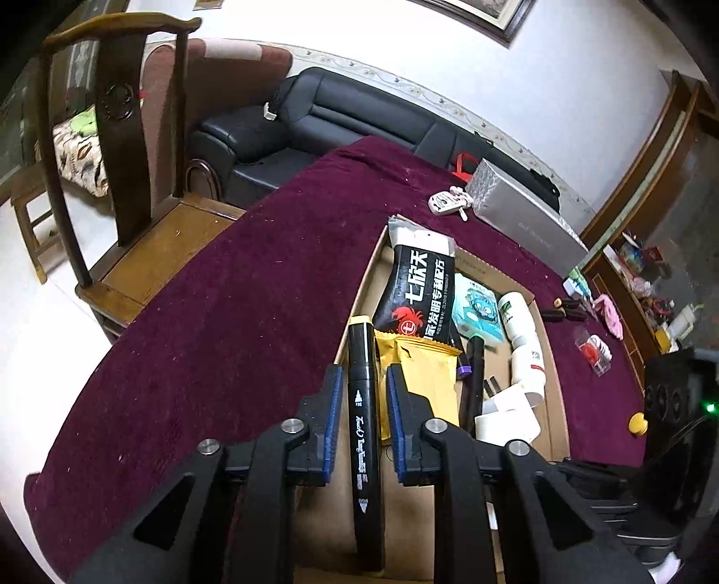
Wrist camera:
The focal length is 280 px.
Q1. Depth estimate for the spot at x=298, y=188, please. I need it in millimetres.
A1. It's about 286 millimeters away.

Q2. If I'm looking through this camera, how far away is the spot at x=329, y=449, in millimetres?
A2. 71 millimeters from the camera.

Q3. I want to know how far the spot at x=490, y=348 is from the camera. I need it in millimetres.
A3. 245 millimeters from the camera.

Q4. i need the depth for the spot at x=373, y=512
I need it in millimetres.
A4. Looks like 97 millimeters.

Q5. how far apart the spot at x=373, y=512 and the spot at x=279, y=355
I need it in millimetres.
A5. Estimated: 102 millimeters.

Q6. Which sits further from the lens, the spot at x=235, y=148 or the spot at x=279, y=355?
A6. The spot at x=235, y=148 lies farther out.

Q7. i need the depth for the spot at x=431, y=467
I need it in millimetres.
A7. About 64 millimeters from the camera.

